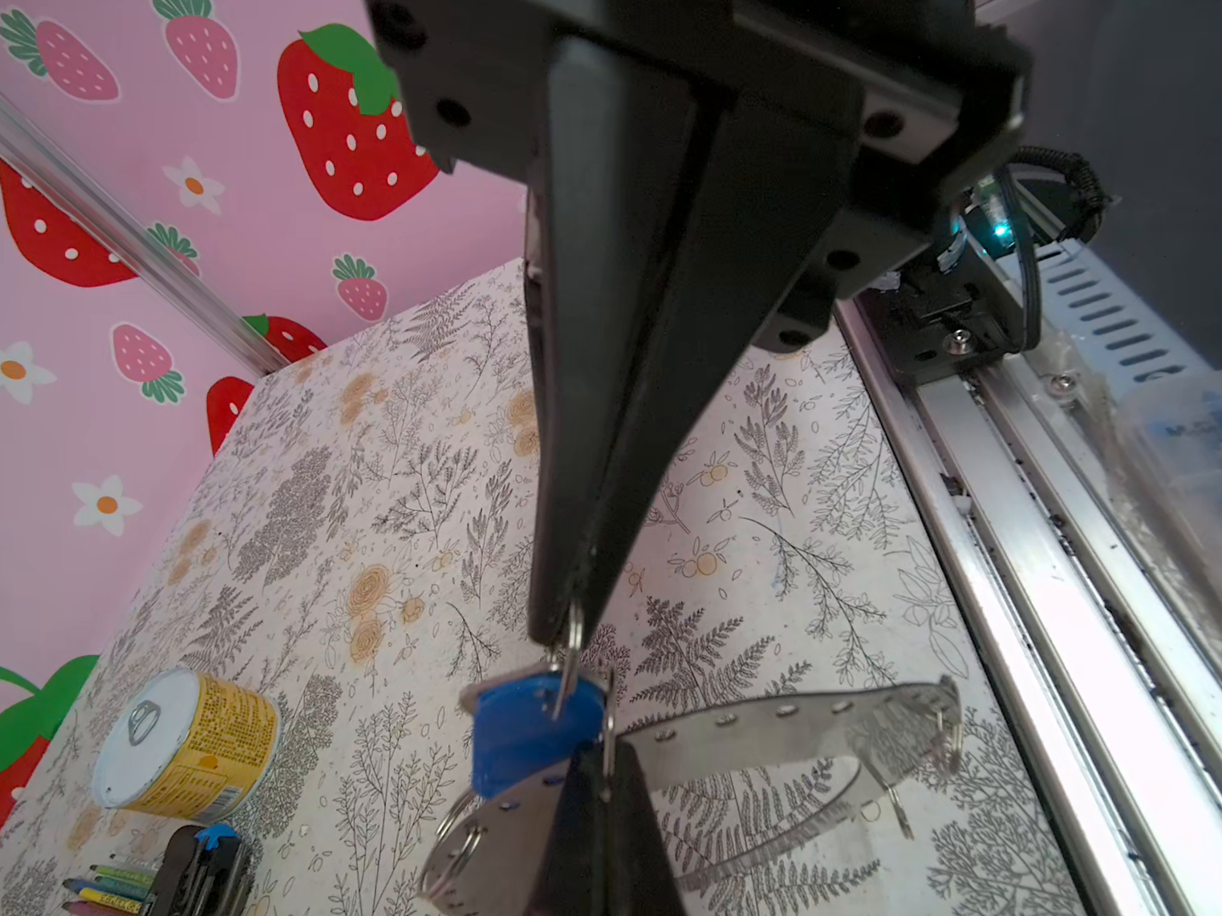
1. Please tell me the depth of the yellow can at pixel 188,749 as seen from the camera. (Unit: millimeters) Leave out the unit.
311
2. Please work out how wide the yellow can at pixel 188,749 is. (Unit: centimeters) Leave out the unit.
9.6
